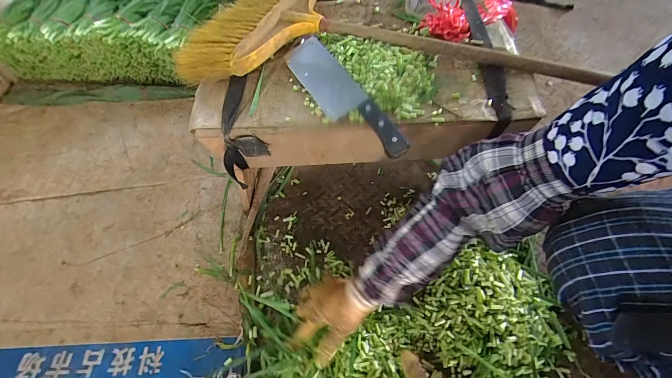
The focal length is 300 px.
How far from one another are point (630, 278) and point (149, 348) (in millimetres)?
664

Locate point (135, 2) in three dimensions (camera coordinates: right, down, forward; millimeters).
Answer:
(-524, -487, 777)

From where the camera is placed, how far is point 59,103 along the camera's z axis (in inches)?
31.58

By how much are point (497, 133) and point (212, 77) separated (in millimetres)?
442

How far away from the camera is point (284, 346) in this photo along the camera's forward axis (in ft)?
1.603

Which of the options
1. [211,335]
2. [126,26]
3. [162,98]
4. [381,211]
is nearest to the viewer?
[211,335]

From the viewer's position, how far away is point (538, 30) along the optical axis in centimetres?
81.3

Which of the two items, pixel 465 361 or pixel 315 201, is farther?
pixel 315 201

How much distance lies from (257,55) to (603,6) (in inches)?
38.87

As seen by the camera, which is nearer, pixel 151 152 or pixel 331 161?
pixel 331 161

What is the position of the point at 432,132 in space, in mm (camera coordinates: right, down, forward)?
(141, -83, 436)

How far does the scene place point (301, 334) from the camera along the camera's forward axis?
475mm

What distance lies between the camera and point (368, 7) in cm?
53.9

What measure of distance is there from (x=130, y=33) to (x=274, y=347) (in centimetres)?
77.2

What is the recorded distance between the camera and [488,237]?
352 mm

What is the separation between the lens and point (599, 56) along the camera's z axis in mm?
765

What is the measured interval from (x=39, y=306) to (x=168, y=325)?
25.6 centimetres

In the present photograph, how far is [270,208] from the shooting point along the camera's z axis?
65.5 centimetres

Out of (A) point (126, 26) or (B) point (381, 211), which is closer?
(B) point (381, 211)

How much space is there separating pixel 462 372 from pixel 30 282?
812 millimetres

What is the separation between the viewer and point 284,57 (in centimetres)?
49.5

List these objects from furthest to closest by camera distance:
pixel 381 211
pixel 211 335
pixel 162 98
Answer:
pixel 162 98 → pixel 381 211 → pixel 211 335

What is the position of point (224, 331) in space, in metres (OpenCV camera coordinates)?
(-0.198, 0.253, 0.527)
